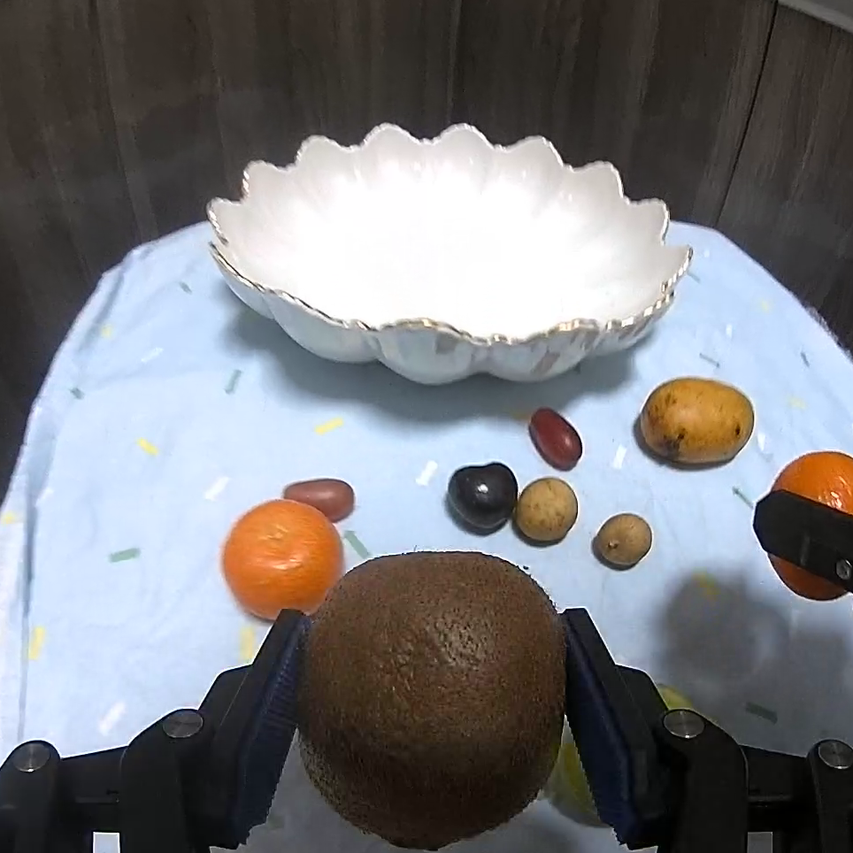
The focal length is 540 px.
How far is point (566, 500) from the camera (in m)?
0.22
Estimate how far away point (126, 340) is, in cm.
29.1
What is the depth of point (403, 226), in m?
0.38
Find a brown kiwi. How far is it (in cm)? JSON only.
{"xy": [435, 656], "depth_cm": 8.5}
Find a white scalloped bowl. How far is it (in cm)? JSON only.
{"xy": [449, 257], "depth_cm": 36.1}
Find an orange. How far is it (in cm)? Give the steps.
Position in the image: (283, 557)
Endpoints: (222, 567), (341, 548)
Size in pixels = sqrt((341 - 222)^2 + (567 - 548)^2) = 121 px
True size: about 4.4 cm
Depth = focal length * true size / size in pixels = 540 * 4.4 / 121 = 19.6 cm
